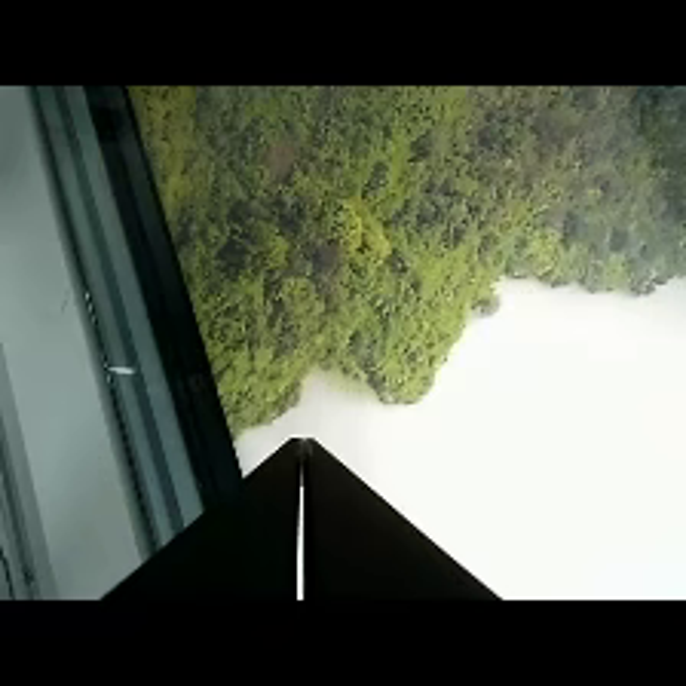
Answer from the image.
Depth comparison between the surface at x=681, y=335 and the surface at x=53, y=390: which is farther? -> the surface at x=53, y=390
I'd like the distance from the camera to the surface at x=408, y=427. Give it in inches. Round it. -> approx. 17 inches
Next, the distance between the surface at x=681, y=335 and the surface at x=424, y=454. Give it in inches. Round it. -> approx. 6 inches
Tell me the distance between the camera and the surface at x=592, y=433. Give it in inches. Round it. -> approx. 16 inches
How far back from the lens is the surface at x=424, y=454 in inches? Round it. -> approx. 16 inches
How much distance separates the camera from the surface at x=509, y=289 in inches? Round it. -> approx. 17 inches
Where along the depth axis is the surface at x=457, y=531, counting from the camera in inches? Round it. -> approx. 16 inches
